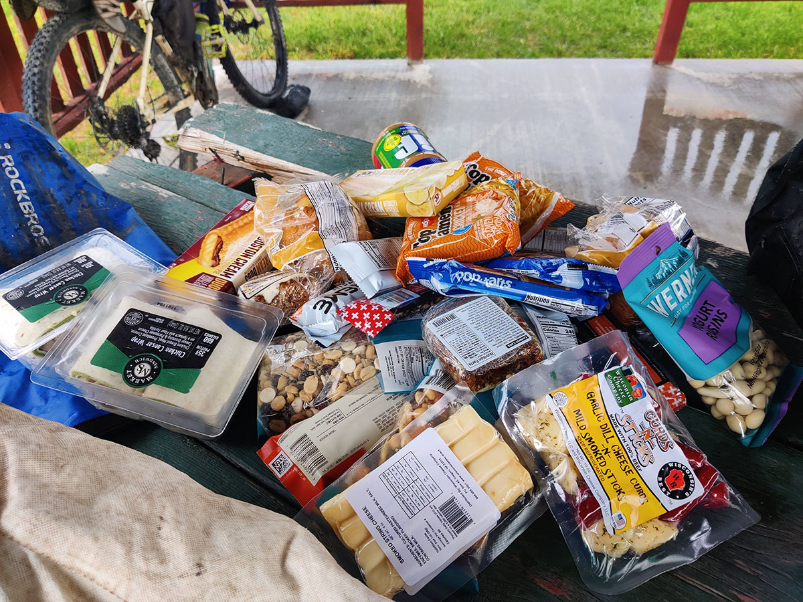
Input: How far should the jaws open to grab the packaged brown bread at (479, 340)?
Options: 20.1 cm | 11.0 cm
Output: 11.0 cm
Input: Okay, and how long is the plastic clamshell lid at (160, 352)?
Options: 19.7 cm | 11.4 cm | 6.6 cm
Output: 19.7 cm
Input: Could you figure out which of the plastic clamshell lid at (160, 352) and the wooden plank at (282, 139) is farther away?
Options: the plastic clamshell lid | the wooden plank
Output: the wooden plank
